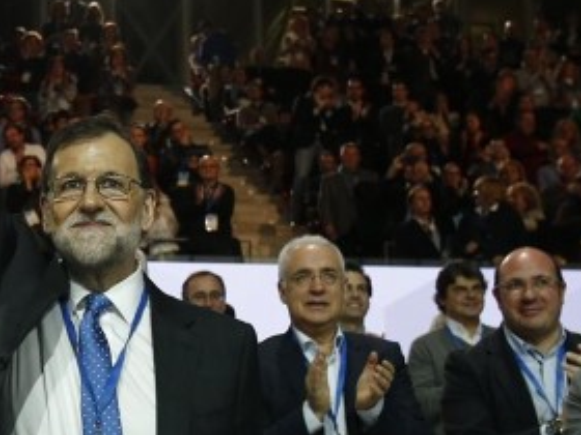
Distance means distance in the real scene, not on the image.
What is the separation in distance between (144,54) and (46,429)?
734 inches

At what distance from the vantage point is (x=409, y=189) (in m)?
11.4

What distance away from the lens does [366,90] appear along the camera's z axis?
1620 cm

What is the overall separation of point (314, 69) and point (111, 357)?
1419 cm

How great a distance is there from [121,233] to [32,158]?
796cm

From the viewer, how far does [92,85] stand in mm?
15065

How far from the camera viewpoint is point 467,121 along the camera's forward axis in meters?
14.3

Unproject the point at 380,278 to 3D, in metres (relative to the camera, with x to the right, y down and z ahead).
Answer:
(0.53, 0.36, 9.37)

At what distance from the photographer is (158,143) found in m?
12.6

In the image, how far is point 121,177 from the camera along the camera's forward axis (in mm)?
3027

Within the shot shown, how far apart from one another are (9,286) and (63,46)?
1288 centimetres

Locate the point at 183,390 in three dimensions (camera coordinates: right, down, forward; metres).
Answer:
(-0.20, 0.32, 2.94)

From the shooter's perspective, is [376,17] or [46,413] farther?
[376,17]

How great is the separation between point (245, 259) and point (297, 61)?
322 inches

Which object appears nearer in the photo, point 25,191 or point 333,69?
point 25,191

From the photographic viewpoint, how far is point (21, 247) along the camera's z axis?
10.0 feet

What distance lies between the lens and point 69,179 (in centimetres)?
302

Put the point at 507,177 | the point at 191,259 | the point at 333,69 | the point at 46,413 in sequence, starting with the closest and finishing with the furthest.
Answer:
the point at 46,413 < the point at 191,259 < the point at 507,177 < the point at 333,69

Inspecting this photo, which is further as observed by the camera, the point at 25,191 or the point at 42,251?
the point at 25,191

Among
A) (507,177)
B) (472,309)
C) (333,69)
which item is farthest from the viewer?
(333,69)

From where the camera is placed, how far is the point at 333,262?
5.30 meters

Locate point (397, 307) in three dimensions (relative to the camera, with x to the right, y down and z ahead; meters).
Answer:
(0.62, 0.53, 9.31)

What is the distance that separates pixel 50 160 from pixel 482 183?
324 inches
